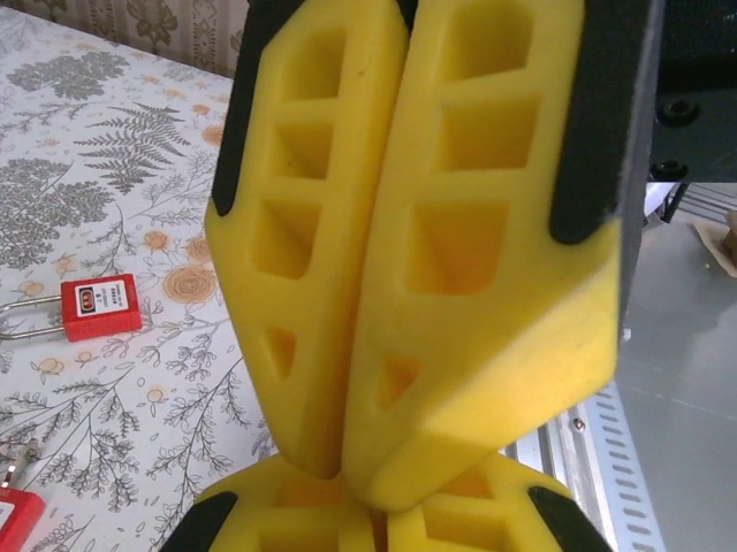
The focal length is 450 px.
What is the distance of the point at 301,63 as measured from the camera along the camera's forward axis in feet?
0.213

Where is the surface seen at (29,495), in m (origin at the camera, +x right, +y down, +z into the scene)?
(-0.171, 0.109, 0.222)

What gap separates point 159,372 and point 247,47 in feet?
0.926

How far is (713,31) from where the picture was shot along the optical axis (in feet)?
0.230

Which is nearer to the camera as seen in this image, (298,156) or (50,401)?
(298,156)

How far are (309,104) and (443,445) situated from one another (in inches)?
1.86

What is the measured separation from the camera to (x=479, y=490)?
0.222ft

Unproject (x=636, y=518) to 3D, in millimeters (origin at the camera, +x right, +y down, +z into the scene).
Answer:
(195, 178, 327)

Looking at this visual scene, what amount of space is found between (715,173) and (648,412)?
38.3 centimetres

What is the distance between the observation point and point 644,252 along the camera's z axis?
578 mm

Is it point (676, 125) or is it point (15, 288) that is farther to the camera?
point (15, 288)

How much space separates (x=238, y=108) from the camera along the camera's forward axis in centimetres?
6.8

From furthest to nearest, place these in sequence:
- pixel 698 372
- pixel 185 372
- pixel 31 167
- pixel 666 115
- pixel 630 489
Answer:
pixel 698 372
pixel 31 167
pixel 630 489
pixel 185 372
pixel 666 115

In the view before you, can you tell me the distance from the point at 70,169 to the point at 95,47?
247 mm

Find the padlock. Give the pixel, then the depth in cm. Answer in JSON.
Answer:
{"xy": [101, 308], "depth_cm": 30.0}

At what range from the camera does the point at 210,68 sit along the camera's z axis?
0.641 metres

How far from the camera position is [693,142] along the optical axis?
0.086 metres

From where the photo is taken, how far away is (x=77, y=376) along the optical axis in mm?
286
